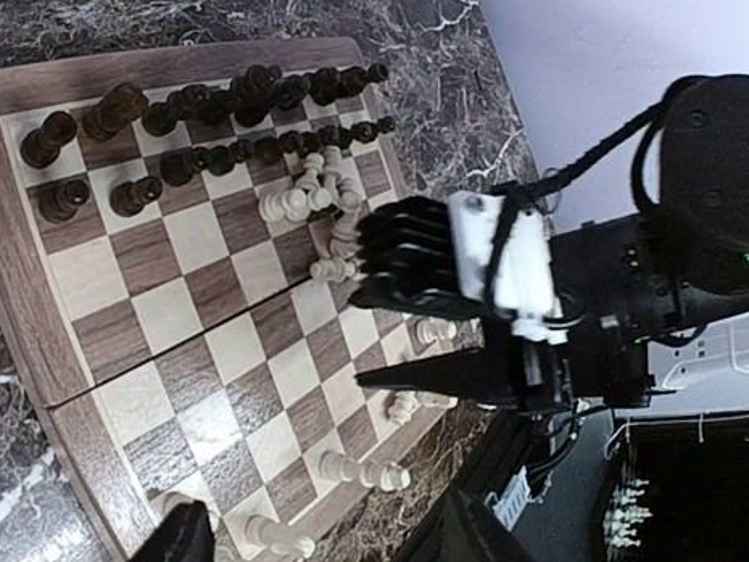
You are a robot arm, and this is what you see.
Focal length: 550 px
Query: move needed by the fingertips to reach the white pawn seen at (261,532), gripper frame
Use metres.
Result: Move the gripper 0.030 m left, 0.152 m down and 0.104 m forward.
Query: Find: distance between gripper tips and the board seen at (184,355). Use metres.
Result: Roughly 0.170 m.
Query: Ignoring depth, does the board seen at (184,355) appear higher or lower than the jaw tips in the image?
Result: The board seen at (184,355) is higher in the image.
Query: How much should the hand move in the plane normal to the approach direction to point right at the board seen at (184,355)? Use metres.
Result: In the gripper's own frame, pointing the fingers straight at the board seen at (184,355) calls for a shift of 0.064 m left and 0.067 m down.
